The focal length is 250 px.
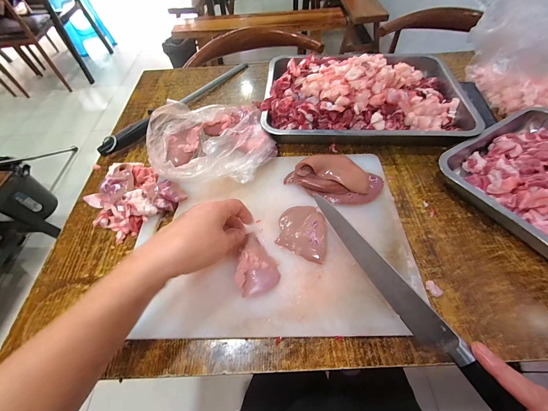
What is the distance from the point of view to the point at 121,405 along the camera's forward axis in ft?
2.867

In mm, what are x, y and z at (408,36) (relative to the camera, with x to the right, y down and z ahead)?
(758, -952, 1385)

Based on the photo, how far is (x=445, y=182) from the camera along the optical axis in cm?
41.3

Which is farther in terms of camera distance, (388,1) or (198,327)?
(388,1)

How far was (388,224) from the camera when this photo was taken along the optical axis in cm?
36.0

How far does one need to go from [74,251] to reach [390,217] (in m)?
0.477

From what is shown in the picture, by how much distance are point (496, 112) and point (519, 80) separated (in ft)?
0.210

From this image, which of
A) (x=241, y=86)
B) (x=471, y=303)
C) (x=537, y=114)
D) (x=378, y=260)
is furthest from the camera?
(x=241, y=86)

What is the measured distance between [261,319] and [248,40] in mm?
802

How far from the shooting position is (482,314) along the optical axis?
0.988 feet

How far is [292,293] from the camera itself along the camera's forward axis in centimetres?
31.2

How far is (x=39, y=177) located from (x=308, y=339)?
1723 millimetres

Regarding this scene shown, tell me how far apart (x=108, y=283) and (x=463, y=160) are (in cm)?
53.5

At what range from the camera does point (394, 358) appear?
279 millimetres

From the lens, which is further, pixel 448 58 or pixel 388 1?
pixel 388 1

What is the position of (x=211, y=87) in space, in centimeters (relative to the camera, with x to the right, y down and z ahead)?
(-15.3, -29.1, 60.9)

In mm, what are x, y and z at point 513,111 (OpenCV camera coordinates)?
(470, -185, 483)

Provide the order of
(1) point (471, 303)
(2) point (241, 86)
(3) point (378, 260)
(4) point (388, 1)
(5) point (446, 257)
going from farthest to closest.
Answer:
(4) point (388, 1) > (2) point (241, 86) > (5) point (446, 257) > (1) point (471, 303) > (3) point (378, 260)

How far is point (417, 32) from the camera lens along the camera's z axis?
1306mm

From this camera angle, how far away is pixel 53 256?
0.366 meters

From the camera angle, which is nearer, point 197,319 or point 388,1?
point 197,319

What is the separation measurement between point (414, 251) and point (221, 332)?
0.282 m

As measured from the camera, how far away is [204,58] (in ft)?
2.618
